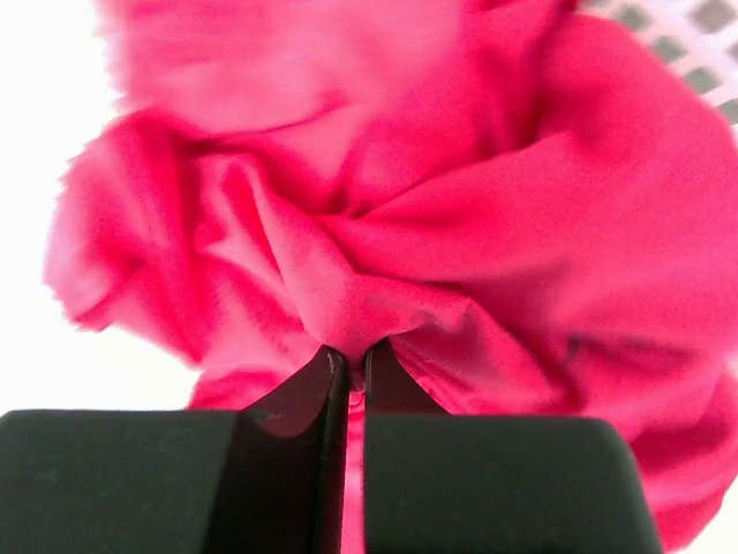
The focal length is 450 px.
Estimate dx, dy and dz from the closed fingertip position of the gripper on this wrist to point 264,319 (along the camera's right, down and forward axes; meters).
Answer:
(-0.033, -0.004, 0.004)

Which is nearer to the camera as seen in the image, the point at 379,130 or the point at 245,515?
the point at 245,515

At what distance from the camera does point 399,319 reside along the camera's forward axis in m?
0.13

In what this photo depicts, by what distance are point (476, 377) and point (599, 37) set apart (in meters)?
0.10

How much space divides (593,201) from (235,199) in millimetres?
109

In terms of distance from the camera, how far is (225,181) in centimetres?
14.9

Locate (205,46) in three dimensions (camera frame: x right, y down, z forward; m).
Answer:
(-0.056, -0.073, 0.144)

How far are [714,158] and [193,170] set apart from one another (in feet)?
0.52

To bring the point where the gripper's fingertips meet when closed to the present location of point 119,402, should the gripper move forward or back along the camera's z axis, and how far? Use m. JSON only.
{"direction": "forward", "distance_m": 0.088}

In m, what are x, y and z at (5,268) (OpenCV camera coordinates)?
(-0.168, -0.002, 0.201)

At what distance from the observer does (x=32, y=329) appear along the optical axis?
0.24 meters

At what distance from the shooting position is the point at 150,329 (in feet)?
0.51

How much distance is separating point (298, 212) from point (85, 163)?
0.249 feet

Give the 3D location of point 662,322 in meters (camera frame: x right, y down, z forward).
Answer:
(0.082, 0.014, 0.130)

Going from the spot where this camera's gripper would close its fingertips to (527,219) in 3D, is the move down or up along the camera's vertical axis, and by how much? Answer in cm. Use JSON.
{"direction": "up", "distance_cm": 3.4}

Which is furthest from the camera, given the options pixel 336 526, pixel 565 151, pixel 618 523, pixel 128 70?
pixel 128 70

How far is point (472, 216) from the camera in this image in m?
0.13

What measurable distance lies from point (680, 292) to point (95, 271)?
186 millimetres

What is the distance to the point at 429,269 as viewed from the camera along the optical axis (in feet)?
0.43

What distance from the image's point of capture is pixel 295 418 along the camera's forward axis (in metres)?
0.07

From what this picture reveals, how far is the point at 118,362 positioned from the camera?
234mm

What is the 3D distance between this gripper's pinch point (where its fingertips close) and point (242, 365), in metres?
0.05

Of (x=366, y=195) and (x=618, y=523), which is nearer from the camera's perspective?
(x=618, y=523)

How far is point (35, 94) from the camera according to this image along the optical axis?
0.17 meters

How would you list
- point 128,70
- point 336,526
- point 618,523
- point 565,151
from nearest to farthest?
1. point 618,523
2. point 336,526
3. point 565,151
4. point 128,70

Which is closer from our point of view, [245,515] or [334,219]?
[245,515]

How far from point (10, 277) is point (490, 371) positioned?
0.21m
